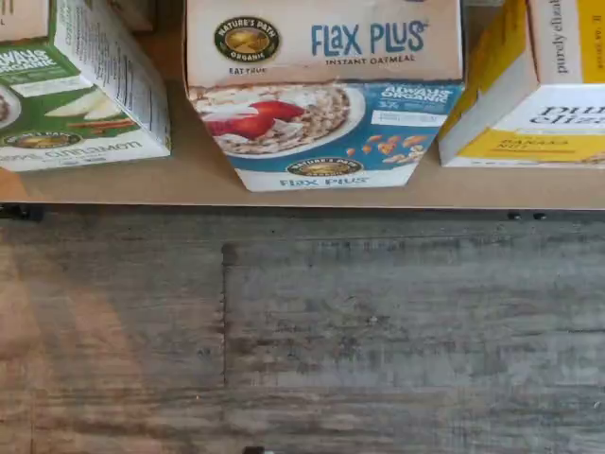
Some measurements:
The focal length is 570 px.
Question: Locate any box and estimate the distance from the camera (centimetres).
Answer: (326,132), 31.1 cm

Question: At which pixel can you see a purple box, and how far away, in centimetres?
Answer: I don't see the purple box anywhere in the frame.

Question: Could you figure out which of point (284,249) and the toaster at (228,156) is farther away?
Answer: I'd need a view that shows the toaster, and this one doesn't.

